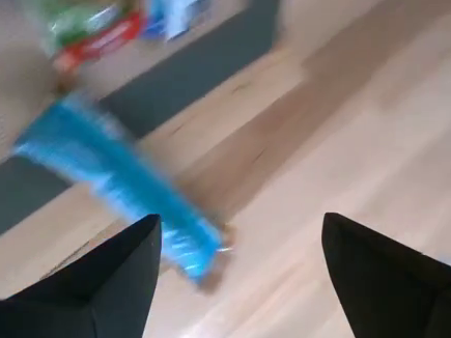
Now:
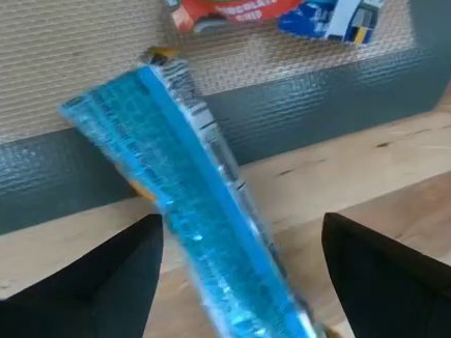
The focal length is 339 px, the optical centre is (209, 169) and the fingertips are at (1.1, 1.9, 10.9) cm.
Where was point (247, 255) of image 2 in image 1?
[162, 197]
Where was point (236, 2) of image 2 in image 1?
[97, 37]
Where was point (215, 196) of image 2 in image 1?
[130, 169]
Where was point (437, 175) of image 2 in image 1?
[282, 95]
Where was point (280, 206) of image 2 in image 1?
[176, 155]
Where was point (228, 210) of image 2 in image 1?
[142, 174]
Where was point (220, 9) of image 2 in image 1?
[89, 47]
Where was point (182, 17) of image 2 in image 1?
[66, 61]
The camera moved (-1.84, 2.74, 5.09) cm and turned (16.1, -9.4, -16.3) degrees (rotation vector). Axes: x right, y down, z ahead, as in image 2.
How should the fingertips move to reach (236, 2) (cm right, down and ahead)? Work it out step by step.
Same point in image 1: (97, 37)
Lens distortion: small
Without the rotation = (97, 37) rotated by (-16.1, 9.4, 16.3) degrees = (185, 124)
Shift in y = 124 − 2 = 122 px
Pixels from centre = 124 − 169 = -45 px
Depth = (focal length × move down − pixels from centre × move ahead) / shift = (339 × 2.74 − (-45) × 5.09) / 122 = (928.86 − (-229.05)) / 122 = 1157.91 / 122 = 9.5 cm
Right of the camera = (x − centre x) × depth / focal length = (236 − 209) × 9.5 / 339 = 0.8 cm
Down from the camera = (y − centre y) × depth / focal length = (2 − 169) × 9.5 / 339 = -4.7 cm
From the fingertips = (right, down, depth) − fingertips = (0.8, -4.7, 9.5) − (1.1, 1.9, 10.9) = (-0.3, -6.6, -1.4) cm
Between the fingers? no
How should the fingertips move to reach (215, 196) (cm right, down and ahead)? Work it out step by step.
Same point in image 1: (130, 169)
Lens distortion: small
Without the rotation = (130, 169) rotated by (-16.1, 9.4, 16.3) degrees = (175, 250)
Shift in y = 250 − 196 = 54 px
Pixels from centre = 250 − 169 = 81 px
Depth = (focal length × move down − pixels from centre × move ahead) / shift = (339 × 2.74 − 81 × 5.09) / 54 = (928.86 − 412.29) / 54 = 516.57 / 54 = 9.6 cm
Right of the camera = (x − centre x) × depth / focal length = (215 − 209) × 9.6 / 339 = 0.2 cm
Down from the camera = (y − centre y) × depth / focal length = (196 − 169) × 9.6 / 339 = 0.8 cm
From the fingertips = (right, down, depth) − fingertips = (0.2, 0.8, 9.6) − (1.1, 1.9, 10.9) = (-0.9, -1.1, -1.3) cm
Between the fingers? maybe
